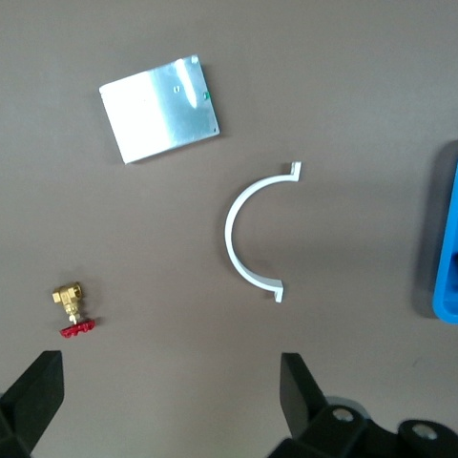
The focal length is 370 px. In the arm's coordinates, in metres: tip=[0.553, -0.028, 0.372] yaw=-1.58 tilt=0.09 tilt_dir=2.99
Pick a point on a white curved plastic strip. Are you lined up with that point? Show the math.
White curved plastic strip: pixel (273, 285)
Going straight down, the gripper lands at: (191, 228)
Offset right in the image: about 0.116 m
Offset up in the image: about -0.081 m
Image right, in the arm's axes = (cos(yaw), sin(yaw)) = (cos(-1.58), sin(-1.58)) = (-0.009, -1.000)
Image up, in the arm's axes = (-sin(yaw), cos(yaw)) = (1.000, -0.009)
Move = offset right * image right + offset up * image up = 0.116 * (-0.009, -1.000) + (-0.081) * (1.000, -0.009) = (-0.082, -0.115) m
New position = tip + move = (0.553, -0.028) + (-0.082, -0.115) = (0.471, -0.143) m
Length of the move = sqrt((-0.082)^2 + (-0.115)^2) = 0.141 m
Lined up (within 0.02 m)? 0.141 >= 0.02, so no
